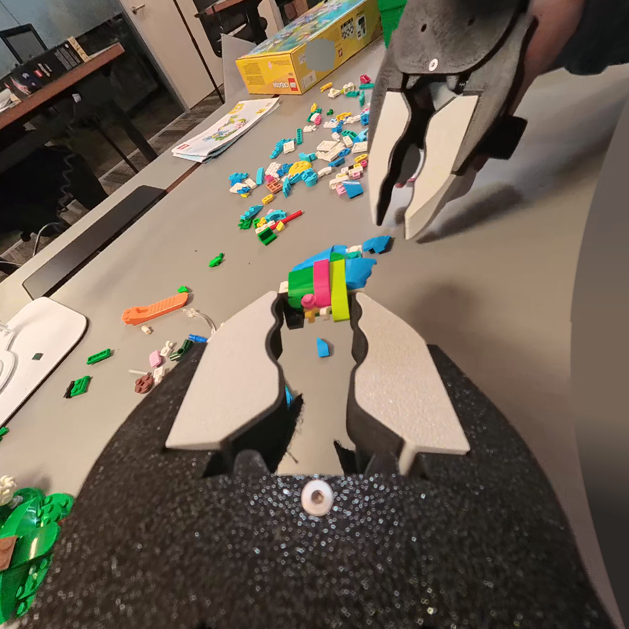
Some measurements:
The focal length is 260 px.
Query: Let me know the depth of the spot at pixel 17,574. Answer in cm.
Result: Roughly 16.3 cm.
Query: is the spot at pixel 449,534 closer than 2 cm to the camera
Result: No.
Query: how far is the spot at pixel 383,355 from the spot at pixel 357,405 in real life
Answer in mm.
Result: Roughly 23 mm.
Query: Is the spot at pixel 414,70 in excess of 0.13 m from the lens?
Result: Yes.
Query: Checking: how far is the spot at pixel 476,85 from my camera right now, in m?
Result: Roughly 0.152 m.
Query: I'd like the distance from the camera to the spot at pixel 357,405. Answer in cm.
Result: Roughly 7.2 cm.
